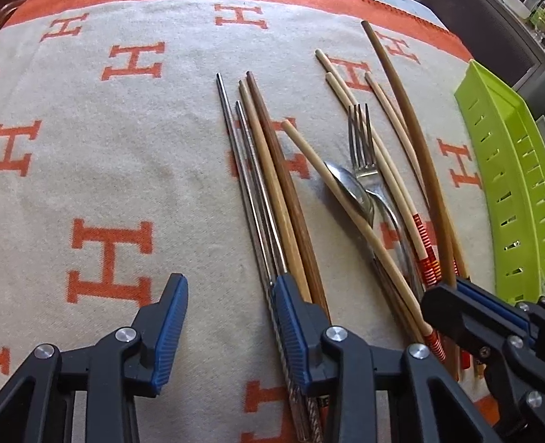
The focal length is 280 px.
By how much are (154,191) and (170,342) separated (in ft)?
0.275

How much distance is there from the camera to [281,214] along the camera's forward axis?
0.481 feet

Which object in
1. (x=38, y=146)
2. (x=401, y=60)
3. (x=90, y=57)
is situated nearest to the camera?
(x=38, y=146)

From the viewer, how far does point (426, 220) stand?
0.173 meters

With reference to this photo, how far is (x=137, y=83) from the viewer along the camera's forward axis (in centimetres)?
16.0

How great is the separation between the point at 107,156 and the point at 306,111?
0.130 m

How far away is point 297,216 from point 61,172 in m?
0.139

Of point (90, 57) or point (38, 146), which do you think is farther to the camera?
point (90, 57)

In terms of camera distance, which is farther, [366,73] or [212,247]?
[366,73]

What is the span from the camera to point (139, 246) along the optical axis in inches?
5.05

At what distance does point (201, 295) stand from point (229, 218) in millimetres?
42

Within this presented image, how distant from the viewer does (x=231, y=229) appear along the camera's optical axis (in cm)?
14.2

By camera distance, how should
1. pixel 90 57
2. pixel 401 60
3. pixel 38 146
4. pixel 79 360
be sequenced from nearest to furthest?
1. pixel 79 360
2. pixel 38 146
3. pixel 90 57
4. pixel 401 60

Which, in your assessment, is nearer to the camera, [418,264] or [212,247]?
[212,247]

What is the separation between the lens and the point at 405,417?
58mm

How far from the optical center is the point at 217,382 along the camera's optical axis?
11.6 cm

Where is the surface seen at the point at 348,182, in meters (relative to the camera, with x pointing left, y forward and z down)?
(-0.042, 0.151, -0.021)

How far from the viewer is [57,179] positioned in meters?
0.127

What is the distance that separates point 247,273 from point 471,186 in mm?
201

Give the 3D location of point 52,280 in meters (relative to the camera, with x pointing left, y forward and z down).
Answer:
(0.111, 0.110, 0.033)

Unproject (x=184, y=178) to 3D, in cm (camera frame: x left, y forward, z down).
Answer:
(4.7, 14.5, -2.3)

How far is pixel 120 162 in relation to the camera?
0.139 m

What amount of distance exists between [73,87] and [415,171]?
25.3cm
